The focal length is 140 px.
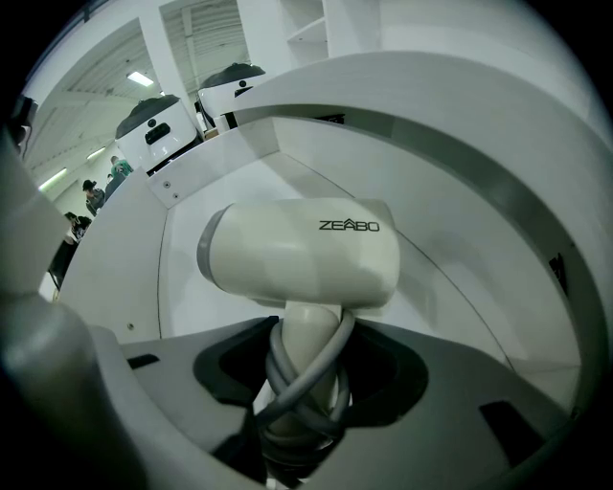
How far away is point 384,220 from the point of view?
8.4 centimetres

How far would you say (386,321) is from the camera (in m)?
0.109

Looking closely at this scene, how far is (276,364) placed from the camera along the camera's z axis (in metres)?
0.072

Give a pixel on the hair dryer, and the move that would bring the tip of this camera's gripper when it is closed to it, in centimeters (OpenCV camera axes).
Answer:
[307,254], offset (0.7, -4.8, -2.8)

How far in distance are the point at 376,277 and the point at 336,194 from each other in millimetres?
147

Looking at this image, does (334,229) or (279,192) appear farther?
(279,192)

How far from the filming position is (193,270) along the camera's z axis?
6.14 inches

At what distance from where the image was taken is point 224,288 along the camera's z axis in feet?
0.309

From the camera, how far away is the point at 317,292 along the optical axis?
81 mm

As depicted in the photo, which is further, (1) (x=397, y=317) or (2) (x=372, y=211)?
(1) (x=397, y=317)

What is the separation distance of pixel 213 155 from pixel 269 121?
13.3cm

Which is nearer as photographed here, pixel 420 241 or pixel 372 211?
pixel 372 211

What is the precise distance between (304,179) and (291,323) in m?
0.210

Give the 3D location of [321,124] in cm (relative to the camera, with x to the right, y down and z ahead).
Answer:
(1.7, -15.7, 15.5)

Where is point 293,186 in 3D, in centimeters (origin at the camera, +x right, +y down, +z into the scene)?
(-2.3, -9.4, 21.8)

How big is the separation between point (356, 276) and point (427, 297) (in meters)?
0.099

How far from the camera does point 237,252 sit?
0.083m

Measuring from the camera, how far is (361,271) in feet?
0.250
